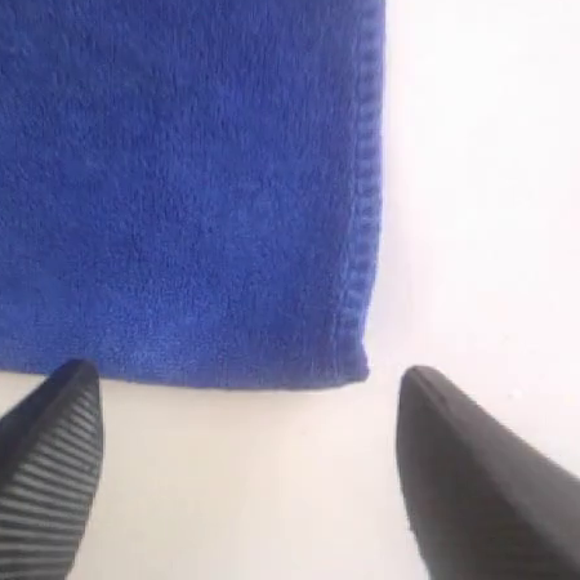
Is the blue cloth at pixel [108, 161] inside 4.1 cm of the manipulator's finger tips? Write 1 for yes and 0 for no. 0
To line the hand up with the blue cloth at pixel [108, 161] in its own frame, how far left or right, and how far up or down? left by 3.3 cm; up by 4.0 cm
